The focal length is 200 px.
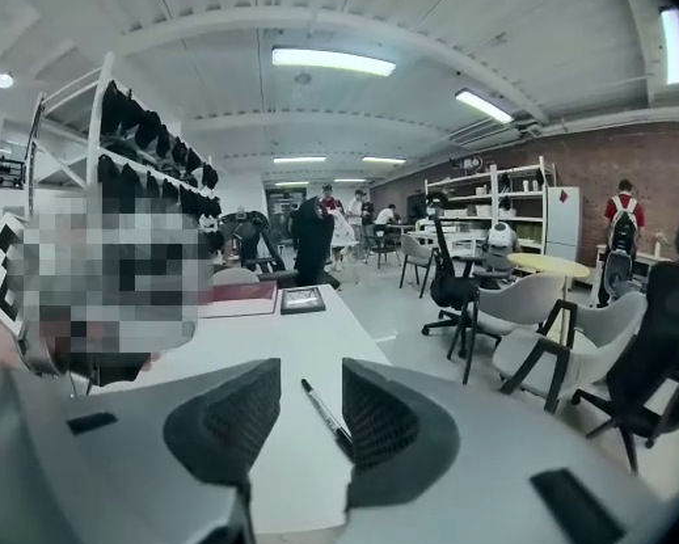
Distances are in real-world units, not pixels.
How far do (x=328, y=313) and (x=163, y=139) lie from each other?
1.577 m

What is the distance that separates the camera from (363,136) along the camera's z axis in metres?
3.740

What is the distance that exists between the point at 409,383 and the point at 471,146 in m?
5.141

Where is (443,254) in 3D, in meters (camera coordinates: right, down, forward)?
(0.738, -0.115, 1.343)

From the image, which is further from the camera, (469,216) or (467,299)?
(469,216)

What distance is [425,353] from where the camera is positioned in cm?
139.1

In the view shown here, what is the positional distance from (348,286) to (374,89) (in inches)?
113.66

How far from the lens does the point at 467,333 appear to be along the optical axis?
1466mm

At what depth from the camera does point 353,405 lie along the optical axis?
98mm

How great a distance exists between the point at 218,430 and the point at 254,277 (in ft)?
2.873

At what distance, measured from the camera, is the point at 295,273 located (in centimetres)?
97.4

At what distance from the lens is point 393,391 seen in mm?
74

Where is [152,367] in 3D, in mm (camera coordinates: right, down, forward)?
(-319, 175, 238)

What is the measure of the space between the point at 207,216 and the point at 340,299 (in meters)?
2.144

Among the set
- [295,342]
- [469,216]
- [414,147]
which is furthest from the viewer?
[414,147]

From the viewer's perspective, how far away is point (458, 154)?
12.849 ft

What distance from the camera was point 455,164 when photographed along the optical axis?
380.5 cm

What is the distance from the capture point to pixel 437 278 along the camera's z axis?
1467 millimetres

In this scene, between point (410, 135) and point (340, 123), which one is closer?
point (340, 123)

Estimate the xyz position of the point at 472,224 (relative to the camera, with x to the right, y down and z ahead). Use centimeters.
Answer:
(270.2, -91.6, 363.8)

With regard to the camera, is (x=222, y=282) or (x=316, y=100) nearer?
(x=222, y=282)

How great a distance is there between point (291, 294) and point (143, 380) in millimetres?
416

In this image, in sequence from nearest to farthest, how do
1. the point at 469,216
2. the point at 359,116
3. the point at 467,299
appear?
the point at 467,299
the point at 359,116
the point at 469,216
